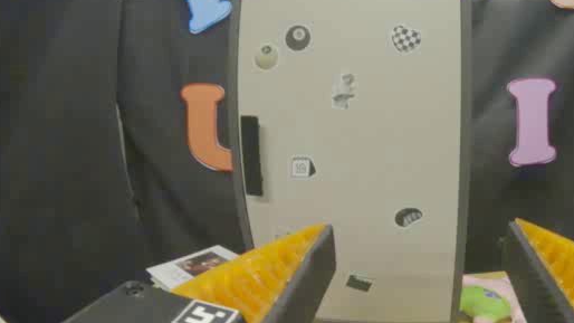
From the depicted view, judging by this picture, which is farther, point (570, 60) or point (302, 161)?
point (570, 60)

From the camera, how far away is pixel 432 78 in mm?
478

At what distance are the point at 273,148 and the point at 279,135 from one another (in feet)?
0.086

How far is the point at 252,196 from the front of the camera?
0.619 m

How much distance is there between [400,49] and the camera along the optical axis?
1.587 ft

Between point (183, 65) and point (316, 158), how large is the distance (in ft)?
2.953

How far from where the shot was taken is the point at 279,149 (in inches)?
22.97

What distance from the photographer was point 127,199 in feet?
4.536

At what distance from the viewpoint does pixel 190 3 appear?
1.204 m

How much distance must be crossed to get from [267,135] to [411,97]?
0.784 ft

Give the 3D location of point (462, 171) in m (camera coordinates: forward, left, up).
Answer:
(0.497, -0.260, -0.024)

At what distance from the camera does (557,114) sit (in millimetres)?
926

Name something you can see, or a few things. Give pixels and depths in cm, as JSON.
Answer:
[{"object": "shoe cabinet", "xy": [351, 123], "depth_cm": 53.5}]

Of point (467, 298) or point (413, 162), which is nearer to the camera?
point (413, 162)

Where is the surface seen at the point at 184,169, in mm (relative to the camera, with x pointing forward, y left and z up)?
(1328, 392, -50)

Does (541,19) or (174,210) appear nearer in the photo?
(541,19)

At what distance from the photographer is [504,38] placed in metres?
0.929

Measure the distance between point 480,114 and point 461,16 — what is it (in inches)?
26.97
